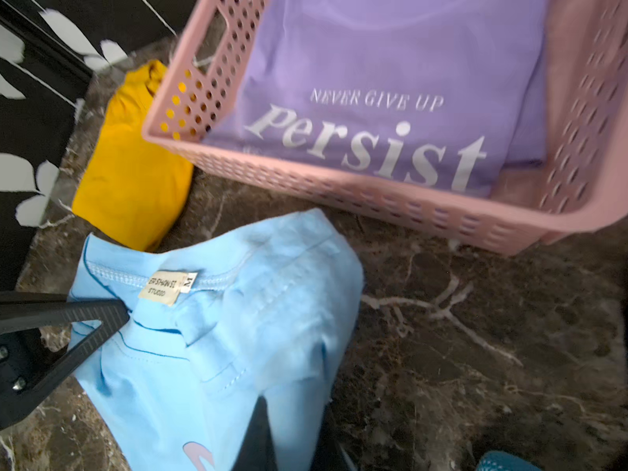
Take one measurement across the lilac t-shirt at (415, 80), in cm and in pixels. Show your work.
True size: about 24.0 cm
Edge pixels: (253, 50), (523, 100)
Size in the image = sqrt((523 - 253)^2 + (100 - 50)^2) = 275 px
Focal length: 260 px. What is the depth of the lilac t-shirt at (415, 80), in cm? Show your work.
Depth = focal length * true size / size in the image = 260 * 24.0 / 275 = 22.7 cm
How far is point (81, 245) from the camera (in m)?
0.438
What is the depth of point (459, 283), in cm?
18.3
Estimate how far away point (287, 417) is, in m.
0.073
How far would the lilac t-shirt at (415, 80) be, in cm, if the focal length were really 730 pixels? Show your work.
Depth = focal length * true size / size in the image = 730 * 24.0 / 275 = 63.7 cm
